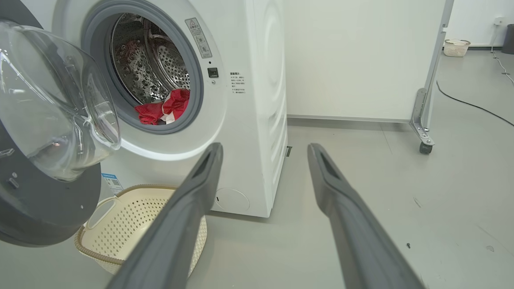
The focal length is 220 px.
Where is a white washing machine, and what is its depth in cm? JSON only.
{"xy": [176, 29], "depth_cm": 44.0}
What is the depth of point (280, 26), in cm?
68.0
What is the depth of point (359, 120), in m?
1.052
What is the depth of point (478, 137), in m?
0.924
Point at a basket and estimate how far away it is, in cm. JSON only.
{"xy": [107, 239], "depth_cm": 58.3}
